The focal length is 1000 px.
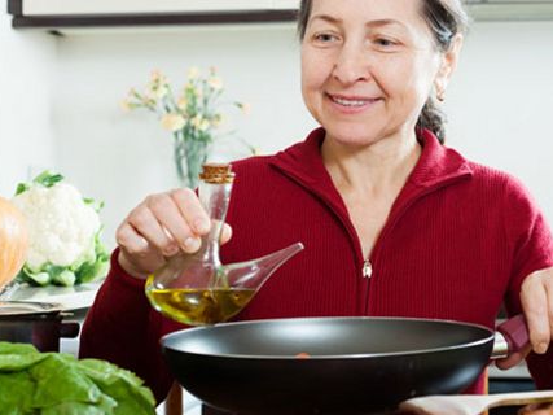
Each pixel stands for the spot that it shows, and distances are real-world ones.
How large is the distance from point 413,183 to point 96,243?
1.23 meters

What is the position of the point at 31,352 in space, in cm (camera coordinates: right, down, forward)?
(-18, 11, 74)

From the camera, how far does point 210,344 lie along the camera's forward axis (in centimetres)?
88

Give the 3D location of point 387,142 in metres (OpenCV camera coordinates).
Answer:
(0.16, -0.10, 1.47)

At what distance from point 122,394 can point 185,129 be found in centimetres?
231

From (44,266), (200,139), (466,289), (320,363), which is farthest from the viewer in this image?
(200,139)

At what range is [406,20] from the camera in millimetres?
1363

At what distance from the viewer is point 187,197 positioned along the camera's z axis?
947 millimetres

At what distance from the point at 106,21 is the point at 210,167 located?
2123 mm

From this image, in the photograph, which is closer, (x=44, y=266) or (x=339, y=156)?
(x=339, y=156)

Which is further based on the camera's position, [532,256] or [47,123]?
[47,123]

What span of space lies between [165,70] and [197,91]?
6.1 inches

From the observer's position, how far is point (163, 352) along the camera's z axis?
29.8 inches

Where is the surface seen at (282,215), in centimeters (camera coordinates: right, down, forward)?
(1, 1, 145)

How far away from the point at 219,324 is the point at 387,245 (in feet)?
1.76

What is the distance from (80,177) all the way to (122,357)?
194 centimetres

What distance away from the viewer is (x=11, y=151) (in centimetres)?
290

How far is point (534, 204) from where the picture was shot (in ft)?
4.83

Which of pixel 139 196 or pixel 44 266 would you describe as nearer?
pixel 44 266

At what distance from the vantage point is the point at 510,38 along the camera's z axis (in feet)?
9.56

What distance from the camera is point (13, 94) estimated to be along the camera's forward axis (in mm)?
2908

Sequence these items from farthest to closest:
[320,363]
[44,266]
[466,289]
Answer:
[44,266]
[466,289]
[320,363]

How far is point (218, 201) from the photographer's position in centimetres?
90
